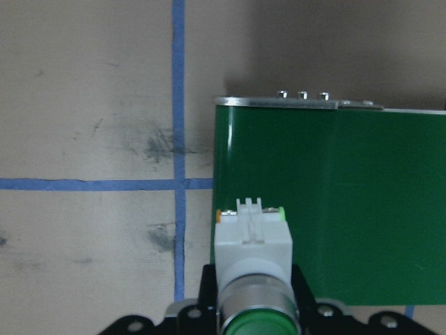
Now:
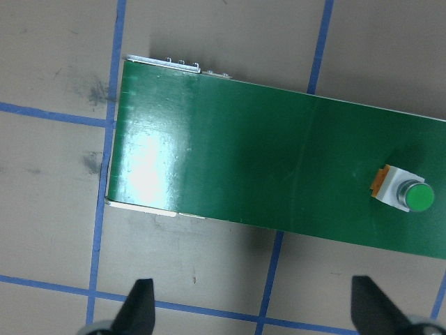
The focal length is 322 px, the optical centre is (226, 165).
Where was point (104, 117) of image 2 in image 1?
[171, 176]
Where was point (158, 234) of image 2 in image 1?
hidden
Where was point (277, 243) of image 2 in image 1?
hidden
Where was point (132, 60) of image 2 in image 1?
[230, 105]
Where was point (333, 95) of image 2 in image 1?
out of view
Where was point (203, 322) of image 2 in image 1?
out of view
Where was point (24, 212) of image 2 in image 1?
[78, 314]
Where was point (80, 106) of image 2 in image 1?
[136, 166]
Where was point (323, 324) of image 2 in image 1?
out of view
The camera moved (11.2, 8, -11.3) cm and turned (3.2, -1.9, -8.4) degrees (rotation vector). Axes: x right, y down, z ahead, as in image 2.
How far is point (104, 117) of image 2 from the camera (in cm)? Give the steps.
In image 1: (171, 176)
Lens distortion: small
Corrected for the turn = (171, 176) rotated by (-3.2, 1.9, 8.4) degrees = (179, 187)
Shift in x = 179 - 104 = 75 px
Pixels from centre = 179 - 226 = -47 px
Depth = (focal length · move right - pixels from centre · move ahead) / shift = (322 · 11.2 - (-47) · (-11.3)) / 75 = (3606.4 - 531.1) / 75 = 3075.3 / 75 = 41.0 cm
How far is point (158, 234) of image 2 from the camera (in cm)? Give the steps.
In image 1: hidden, so can't triangulate
Depth by eye ≈ 43.2 cm
